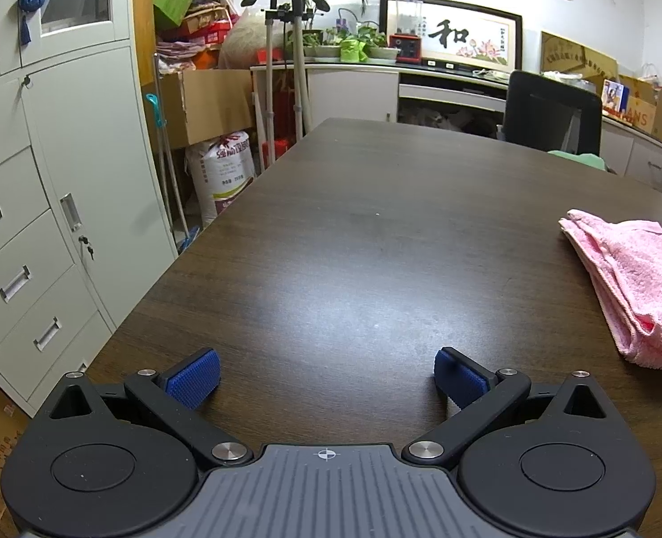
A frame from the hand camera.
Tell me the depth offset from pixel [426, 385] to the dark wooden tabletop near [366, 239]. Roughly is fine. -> 10 cm
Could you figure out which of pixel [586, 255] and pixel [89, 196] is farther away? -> Pixel [89, 196]
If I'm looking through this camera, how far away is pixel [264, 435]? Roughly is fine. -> 13 cm
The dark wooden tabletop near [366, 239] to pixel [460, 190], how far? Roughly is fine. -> 15 cm
